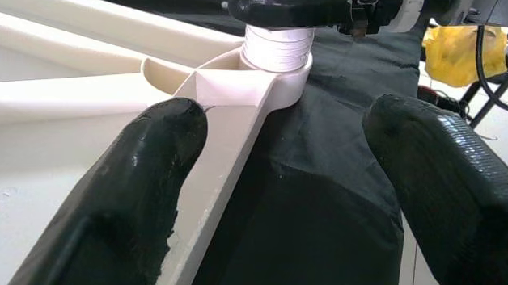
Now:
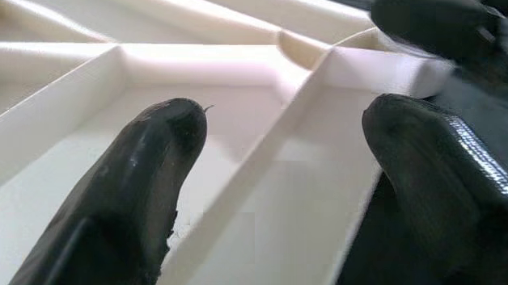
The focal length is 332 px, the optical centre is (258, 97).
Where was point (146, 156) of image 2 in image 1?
on the gripper
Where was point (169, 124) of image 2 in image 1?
on the gripper
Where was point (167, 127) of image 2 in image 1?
on the gripper
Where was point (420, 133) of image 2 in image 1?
on the gripper
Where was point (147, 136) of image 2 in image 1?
on the gripper
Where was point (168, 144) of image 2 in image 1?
on the gripper
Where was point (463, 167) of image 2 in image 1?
on the gripper
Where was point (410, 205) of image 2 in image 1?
on the gripper
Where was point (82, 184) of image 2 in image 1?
on the gripper
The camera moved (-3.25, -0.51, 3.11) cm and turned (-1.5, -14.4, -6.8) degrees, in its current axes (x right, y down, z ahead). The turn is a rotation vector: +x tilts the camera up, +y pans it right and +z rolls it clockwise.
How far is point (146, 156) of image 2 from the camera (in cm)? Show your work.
Match in image 1: it moves with the camera, so can't triangulate
Estimated depth ≈ 6.6 cm
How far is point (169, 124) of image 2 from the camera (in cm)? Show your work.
Match in image 1: it moves with the camera, so can't triangulate
Estimated depth ≈ 7.9 cm
